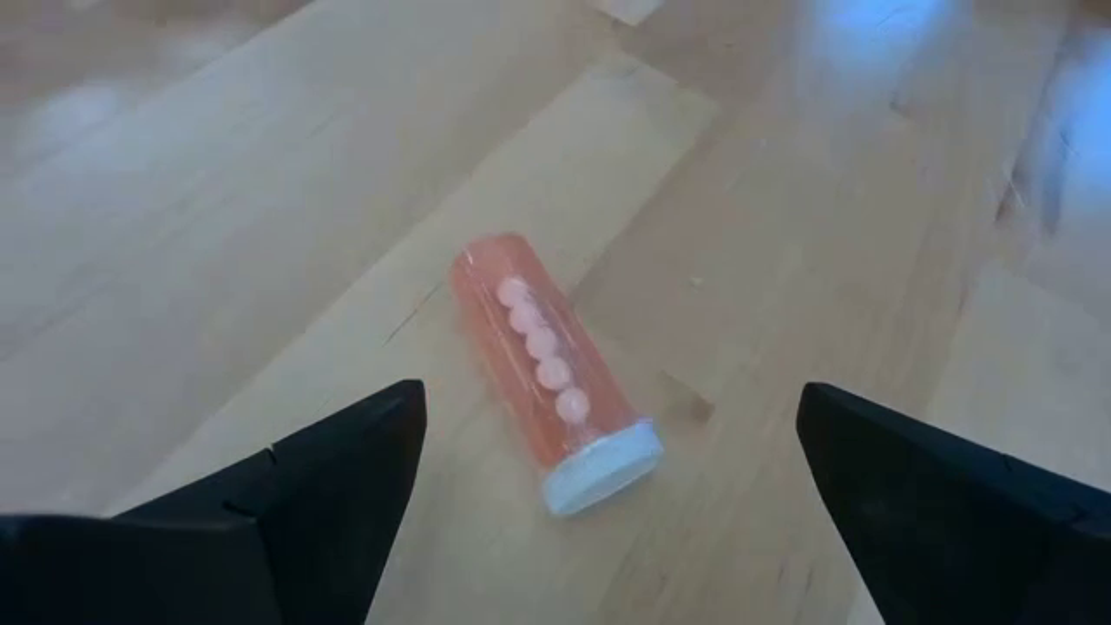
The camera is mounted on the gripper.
Set the gripper width for the pink bottle at x=596, y=445: how wide is it?
a. 2.6 cm
b. 4.8 cm

a. 2.6 cm

Tell me how far into the scene the pink bottle at x=596, y=445 sits, measured from the camera.
a. 12.2 cm
b. 26.0 cm
c. 55.1 cm
d. 116.9 cm

a. 12.2 cm

